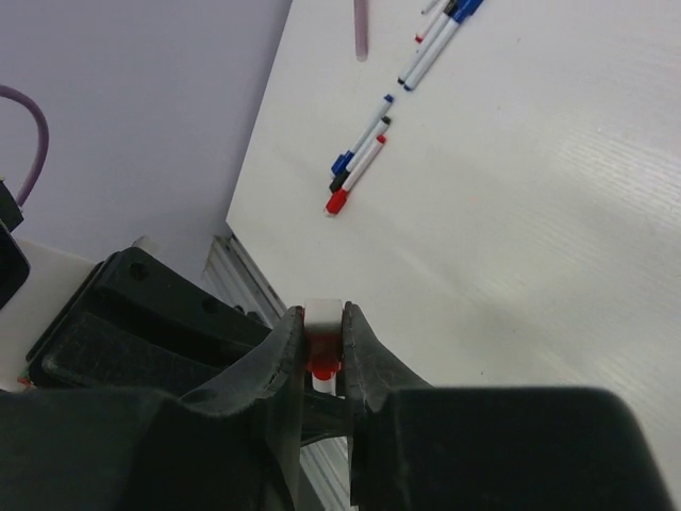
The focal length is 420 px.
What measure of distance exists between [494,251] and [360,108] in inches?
8.91

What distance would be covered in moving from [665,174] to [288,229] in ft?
1.331

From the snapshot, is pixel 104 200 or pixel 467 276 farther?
pixel 104 200

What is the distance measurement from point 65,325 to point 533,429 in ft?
0.542

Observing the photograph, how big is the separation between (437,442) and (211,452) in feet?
0.096

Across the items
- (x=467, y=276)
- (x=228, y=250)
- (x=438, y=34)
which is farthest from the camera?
(x=228, y=250)

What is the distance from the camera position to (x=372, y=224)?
43.2 centimetres

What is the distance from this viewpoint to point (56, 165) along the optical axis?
55.7 cm

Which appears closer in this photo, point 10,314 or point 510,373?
point 10,314

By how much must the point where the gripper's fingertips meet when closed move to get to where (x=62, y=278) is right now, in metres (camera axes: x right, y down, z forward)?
(-0.106, -0.011, 0.016)

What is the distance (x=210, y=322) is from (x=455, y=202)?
24.7 centimetres

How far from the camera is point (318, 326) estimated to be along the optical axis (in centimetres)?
12.8

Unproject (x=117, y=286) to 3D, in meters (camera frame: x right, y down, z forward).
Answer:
(-0.087, 0.011, 0.162)

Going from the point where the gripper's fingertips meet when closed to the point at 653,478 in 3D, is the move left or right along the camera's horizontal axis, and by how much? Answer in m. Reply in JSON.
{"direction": "right", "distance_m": 0.027}

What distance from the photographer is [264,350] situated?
0.098 metres

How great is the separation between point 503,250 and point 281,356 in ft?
0.866

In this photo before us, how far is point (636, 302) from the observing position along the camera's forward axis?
25.0 cm

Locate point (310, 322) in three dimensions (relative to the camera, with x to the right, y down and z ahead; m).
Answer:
(-0.010, 0.019, 0.127)

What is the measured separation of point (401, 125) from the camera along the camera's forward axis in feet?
1.338

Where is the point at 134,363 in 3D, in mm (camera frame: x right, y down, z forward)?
(-77, 39, 154)

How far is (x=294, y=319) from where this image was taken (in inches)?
4.79

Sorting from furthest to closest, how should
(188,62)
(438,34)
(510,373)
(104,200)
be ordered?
(104,200)
(188,62)
(438,34)
(510,373)

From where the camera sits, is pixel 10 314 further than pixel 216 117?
No

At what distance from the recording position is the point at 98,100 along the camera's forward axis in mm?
539

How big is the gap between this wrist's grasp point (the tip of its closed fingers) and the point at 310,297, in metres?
0.365

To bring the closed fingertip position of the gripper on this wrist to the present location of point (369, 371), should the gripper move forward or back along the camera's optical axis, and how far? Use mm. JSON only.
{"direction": "back", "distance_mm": 64}

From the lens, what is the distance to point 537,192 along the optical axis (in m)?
0.301
